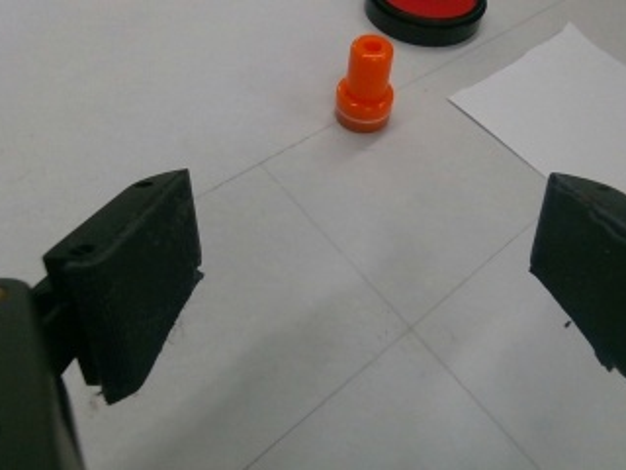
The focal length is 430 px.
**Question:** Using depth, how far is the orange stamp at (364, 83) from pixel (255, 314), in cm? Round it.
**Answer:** 10 cm

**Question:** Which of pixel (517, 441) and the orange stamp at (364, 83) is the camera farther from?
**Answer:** the orange stamp at (364, 83)

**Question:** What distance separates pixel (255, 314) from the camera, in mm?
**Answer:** 147 mm

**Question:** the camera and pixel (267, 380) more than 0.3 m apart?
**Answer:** no

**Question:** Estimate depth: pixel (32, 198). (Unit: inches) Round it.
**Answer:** 7 in

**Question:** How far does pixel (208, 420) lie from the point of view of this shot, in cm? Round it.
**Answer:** 13 cm

